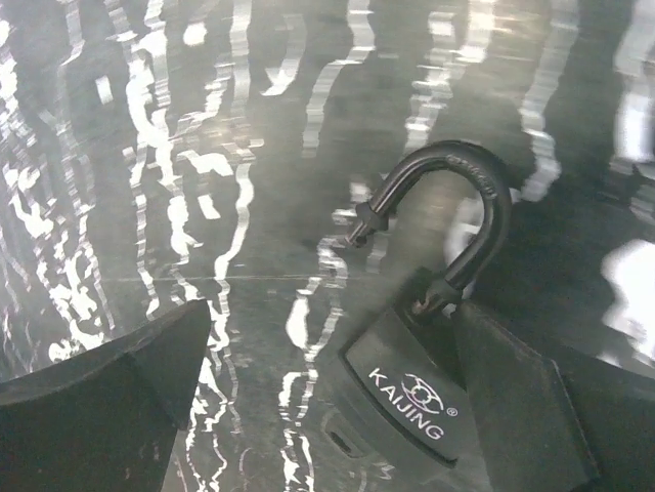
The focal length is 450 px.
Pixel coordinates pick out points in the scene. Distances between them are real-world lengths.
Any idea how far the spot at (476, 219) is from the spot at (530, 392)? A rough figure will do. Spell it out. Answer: Six centimetres
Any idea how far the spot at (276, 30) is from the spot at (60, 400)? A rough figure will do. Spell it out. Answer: Thirteen centimetres
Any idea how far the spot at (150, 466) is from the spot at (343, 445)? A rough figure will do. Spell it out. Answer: Thirteen centimetres
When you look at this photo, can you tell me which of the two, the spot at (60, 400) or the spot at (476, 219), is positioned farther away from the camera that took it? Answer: The spot at (476, 219)
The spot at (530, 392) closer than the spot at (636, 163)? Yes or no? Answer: Yes
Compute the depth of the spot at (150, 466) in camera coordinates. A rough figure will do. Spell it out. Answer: Ten centimetres
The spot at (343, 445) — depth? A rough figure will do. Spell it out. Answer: Twenty-one centimetres
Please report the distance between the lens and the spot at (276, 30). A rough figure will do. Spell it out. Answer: Fifteen centimetres
